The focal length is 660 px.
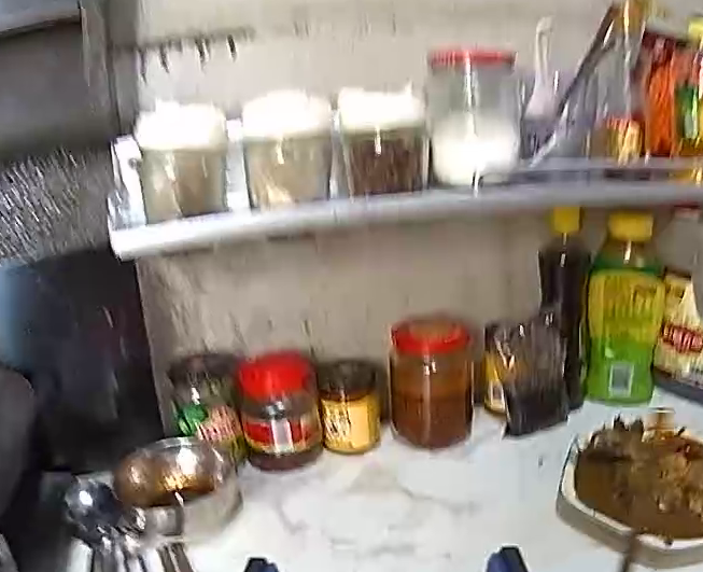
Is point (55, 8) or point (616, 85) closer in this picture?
point (55, 8)

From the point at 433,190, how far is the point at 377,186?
0.05 meters

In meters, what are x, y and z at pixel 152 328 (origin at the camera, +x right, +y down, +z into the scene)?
(-0.215, 0.040, 0.696)

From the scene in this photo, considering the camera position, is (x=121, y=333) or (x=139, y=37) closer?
(x=139, y=37)

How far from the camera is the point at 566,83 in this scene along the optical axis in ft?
2.08

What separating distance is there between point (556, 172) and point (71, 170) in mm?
482

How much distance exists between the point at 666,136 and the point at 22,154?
68.8 cm

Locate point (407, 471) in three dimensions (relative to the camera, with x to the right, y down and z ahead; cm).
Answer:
(5.9, 19.5, 68.1)

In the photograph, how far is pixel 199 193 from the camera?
0.58m

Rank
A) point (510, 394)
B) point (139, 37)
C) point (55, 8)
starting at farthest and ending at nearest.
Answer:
1. point (510, 394)
2. point (139, 37)
3. point (55, 8)

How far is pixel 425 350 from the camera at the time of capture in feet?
2.26

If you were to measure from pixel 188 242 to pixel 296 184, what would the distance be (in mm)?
111

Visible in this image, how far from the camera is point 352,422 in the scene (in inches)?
27.98

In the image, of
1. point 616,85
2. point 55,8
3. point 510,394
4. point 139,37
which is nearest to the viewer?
point 55,8

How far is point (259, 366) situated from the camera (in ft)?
2.27

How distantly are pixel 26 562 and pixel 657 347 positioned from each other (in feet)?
2.54

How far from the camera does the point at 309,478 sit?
67.8 cm

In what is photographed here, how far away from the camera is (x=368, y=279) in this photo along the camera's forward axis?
74.1cm

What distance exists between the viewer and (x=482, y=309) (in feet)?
2.56

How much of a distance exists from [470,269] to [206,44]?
38.6cm

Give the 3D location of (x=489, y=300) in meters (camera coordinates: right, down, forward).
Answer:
(0.163, 0.015, 0.779)

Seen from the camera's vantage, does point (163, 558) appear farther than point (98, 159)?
No

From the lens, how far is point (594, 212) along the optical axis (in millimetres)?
756
